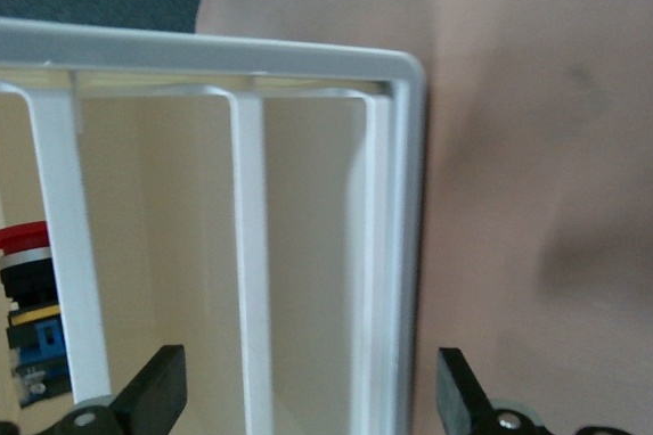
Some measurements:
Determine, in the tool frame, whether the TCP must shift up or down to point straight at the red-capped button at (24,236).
It's up.
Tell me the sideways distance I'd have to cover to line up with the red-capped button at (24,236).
Close to 13 centimetres to the left.
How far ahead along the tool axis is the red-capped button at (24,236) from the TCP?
It's 3 centimetres.
